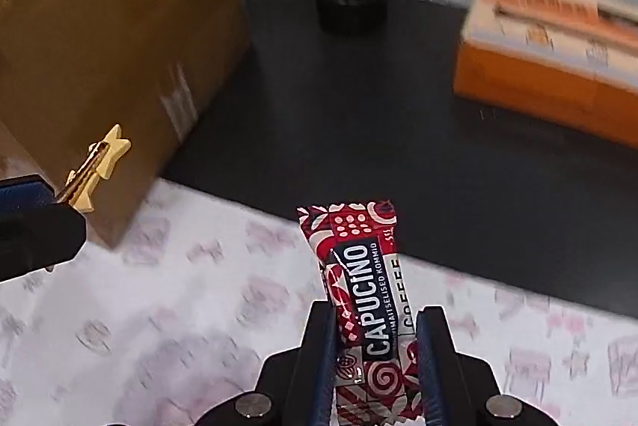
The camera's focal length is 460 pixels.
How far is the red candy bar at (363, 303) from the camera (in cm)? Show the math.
Real span ~ 6.3 cm
Edges: (345, 204), (386, 423)
Span in pixels = sqrt((386 - 345)**2 + (423 - 204)**2) = 223 px
Distance = focal length * real span / span in pixels = 460 * 6.3 / 223 = 13.0 cm
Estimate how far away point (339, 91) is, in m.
0.42
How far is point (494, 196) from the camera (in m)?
0.35
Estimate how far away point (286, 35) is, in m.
0.47
